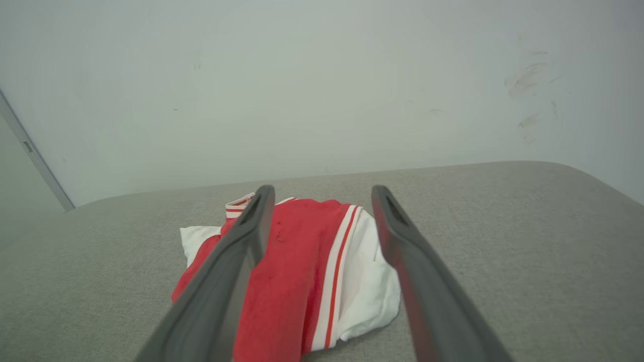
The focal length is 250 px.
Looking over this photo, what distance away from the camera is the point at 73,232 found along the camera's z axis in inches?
17.22

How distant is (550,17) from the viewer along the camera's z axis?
17.49 inches

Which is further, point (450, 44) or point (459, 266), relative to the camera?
point (450, 44)

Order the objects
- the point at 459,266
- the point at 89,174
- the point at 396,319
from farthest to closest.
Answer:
1. the point at 89,174
2. the point at 459,266
3. the point at 396,319

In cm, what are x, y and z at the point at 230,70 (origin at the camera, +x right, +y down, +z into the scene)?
(-21.8, -25.9, 58.4)

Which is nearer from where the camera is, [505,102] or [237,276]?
[237,276]

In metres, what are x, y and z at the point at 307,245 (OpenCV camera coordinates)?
(-0.013, 0.063, 0.231)

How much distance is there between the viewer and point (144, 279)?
0.955 feet

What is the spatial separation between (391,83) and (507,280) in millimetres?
447

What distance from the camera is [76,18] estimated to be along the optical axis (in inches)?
22.82

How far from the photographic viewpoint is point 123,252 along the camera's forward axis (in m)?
0.345

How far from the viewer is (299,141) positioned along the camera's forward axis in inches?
25.08

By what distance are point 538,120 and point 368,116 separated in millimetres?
376

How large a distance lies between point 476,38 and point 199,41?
60.6cm

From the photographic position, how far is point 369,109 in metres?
0.577

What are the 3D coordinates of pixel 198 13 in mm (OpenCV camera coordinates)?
(-279, -374, 540)

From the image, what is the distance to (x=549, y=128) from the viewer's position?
532 mm

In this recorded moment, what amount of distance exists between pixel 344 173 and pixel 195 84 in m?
0.444

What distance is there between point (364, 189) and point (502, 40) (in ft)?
1.382

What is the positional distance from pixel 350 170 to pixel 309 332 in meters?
0.492

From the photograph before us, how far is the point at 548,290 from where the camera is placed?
20.6cm

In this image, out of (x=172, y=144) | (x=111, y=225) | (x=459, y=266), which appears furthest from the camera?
(x=172, y=144)
